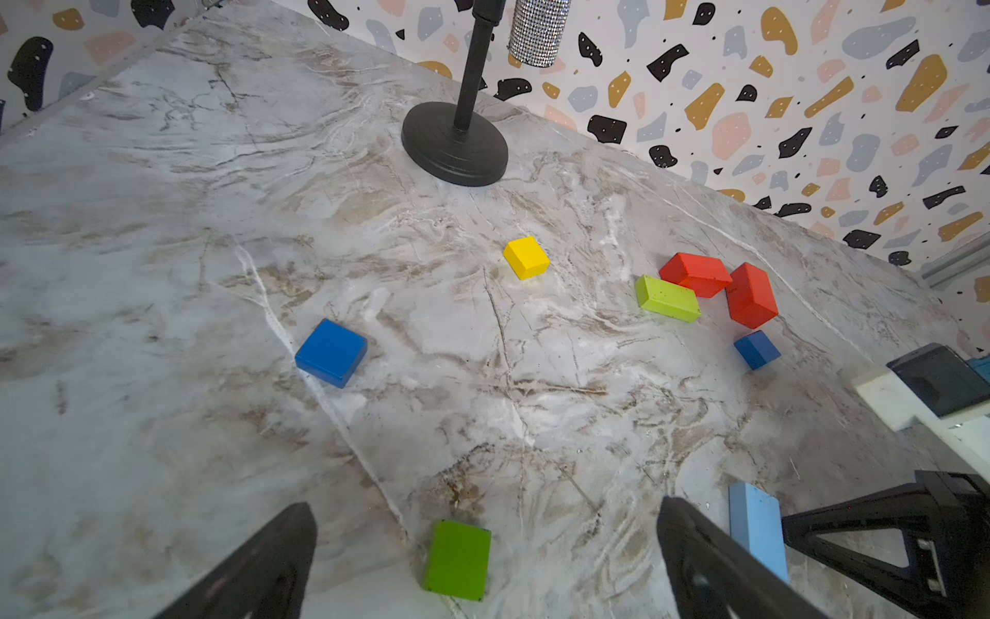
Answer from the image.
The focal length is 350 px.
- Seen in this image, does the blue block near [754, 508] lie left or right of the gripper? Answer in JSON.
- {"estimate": "right"}
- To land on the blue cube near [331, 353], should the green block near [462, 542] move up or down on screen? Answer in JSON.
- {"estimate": "up"}
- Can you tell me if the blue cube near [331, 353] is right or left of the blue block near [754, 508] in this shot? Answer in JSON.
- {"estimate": "left"}
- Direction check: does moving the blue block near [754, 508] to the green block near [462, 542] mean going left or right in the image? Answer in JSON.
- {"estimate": "left"}
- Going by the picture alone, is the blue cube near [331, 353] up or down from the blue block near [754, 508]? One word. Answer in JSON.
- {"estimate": "up"}
